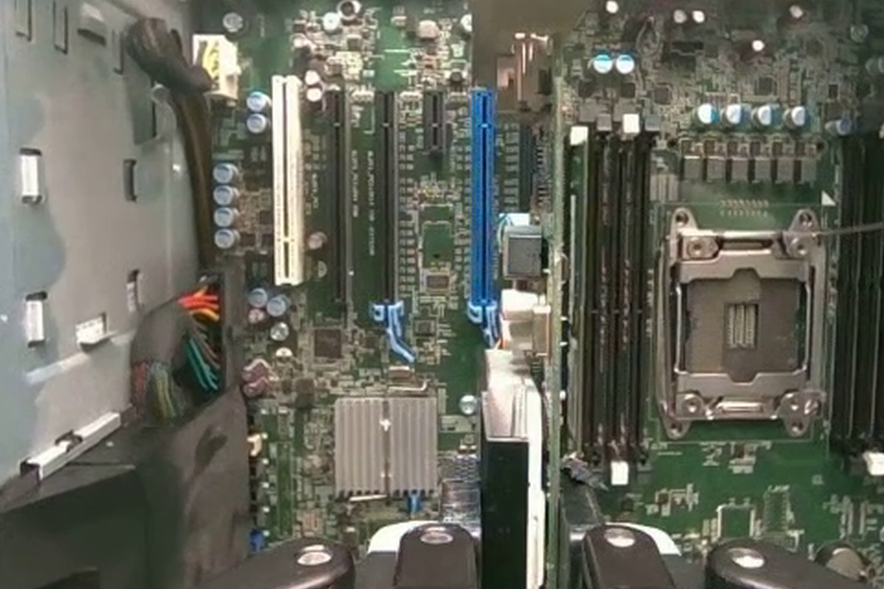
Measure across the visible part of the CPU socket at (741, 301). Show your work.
True size ≈ 8.3 cm
Endpoints: (741, 232), (741, 418)
Size in the image = 418 − 232 = 186 px
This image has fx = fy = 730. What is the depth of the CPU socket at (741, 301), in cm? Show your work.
Depth = focal length × true size / size in the image = 730 × 8.3 / 186 = 32.6 cm
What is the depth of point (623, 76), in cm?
31.2
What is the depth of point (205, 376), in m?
0.286
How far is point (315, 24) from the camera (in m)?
0.306
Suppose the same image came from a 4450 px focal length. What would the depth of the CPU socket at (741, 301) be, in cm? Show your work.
Depth = focal length × true size / size in the image = 4450 × 8.3 / 186 = 198.6 cm
